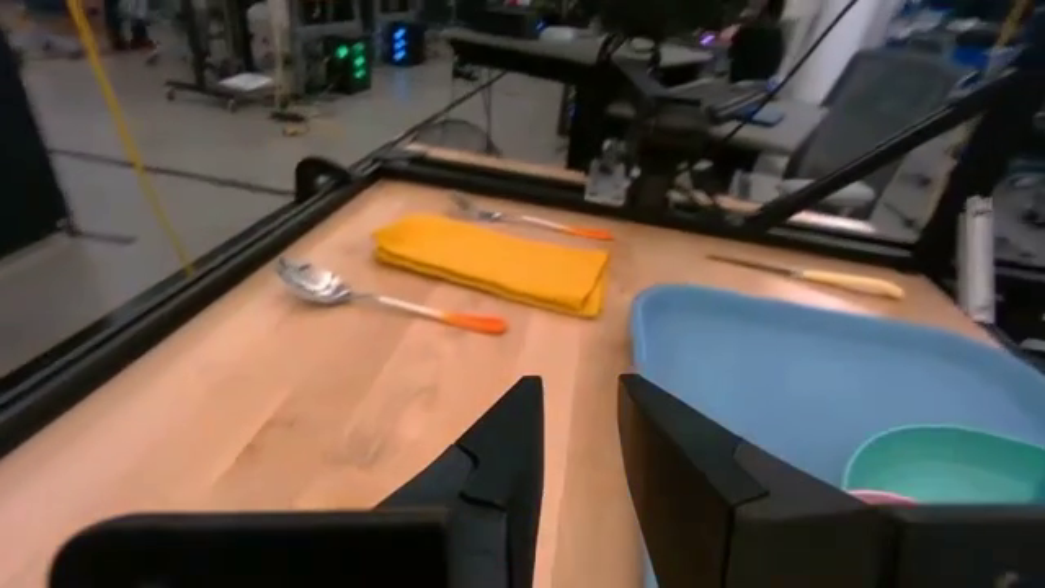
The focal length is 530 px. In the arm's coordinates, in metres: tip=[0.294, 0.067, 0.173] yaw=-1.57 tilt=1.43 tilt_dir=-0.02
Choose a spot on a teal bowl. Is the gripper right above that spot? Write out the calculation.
Teal bowl: at (941, 464)
Spot straight below the gripper: below the image
Offset right in the image ≈ 0.285 m
Offset up in the image ≈ 0.165 m
Image right, in the arm's axes = (cos(yaw), sin(yaw)) = (cos(-1.57), sin(-1.57)) = (0.001, -1.000)
Image up, in the arm's axes = (-sin(yaw), cos(yaw)) = (1.000, 0.001)
Move = offset right × image right + offset up × image up = 0.285 × (0.001, -1.000) + 0.165 × (1.000, 0.001) = (0.165, -0.285) m
New position = tip + move = (0.294, 0.067) + (0.165, -0.285) = (0.459, -0.218) m
Distance to move = √(0.165² + (-0.285)²) = 0.329 m
Lined up (within 0.02 m)? 0.329 ≥ 0.02, so no
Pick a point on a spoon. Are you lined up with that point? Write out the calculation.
Spoon: at (317, 286)
Spot straight below the gripper: below the image
Offset right in the image ≈ -0.169 m
Offset up in the image ≈ 0.309 m
Image right, in the arm's axes = (cos(yaw), sin(yaw)) = (cos(-1.57), sin(-1.57)) = (0.001, -1.000)
Image up, in the arm's axes = (-sin(yaw), cos(yaw)) = (1.000, 0.001)
Move = offset right × image right + offset up × image up = -0.169 × (0.001, -1.000) + 0.309 × (1.000, 0.001) = (0.309, 0.169) m
New position = tip + move = (0.294, 0.067) + (0.309, 0.169) = (0.603, 0.236) m
Distance to move = √(0.309² + 0.169²) = 0.352 m
Lined up (within 0.02 m)? 0.352 ≥ 0.02, so no
